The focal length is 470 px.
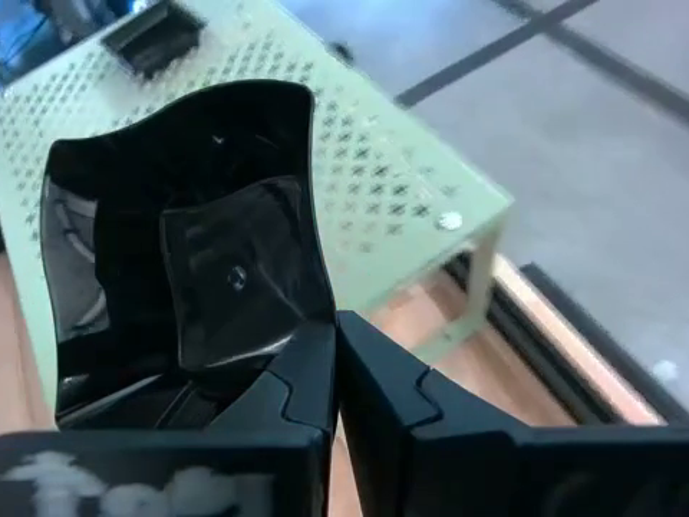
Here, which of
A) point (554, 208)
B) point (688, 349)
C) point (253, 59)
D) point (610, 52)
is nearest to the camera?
point (253, 59)

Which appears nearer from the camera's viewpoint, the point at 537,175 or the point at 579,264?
the point at 579,264

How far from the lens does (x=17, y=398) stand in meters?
0.372

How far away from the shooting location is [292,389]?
68 millimetres

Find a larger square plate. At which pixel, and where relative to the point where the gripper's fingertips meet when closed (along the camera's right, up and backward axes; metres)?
[135, 216], offset (-0.067, 0.032, -0.034)

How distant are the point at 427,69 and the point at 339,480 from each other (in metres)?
1.618

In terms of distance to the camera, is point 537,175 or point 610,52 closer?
point 537,175

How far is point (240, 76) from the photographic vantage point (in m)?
0.295

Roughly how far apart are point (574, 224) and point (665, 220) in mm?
206

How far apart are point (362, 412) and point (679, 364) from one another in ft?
4.059

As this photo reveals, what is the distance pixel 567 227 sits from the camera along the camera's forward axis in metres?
1.269

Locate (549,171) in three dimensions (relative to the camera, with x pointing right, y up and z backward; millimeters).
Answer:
(570, 244, -1364)

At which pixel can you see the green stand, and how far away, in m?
(418, 187), 0.231 m

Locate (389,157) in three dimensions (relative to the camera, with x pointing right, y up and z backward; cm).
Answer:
(2.3, 5.2, -24.2)

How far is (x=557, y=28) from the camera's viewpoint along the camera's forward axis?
1672 mm

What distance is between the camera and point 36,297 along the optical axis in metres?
0.233

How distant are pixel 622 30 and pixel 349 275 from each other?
1.893 metres

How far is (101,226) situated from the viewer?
14.1 centimetres

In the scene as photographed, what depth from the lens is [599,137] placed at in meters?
1.403
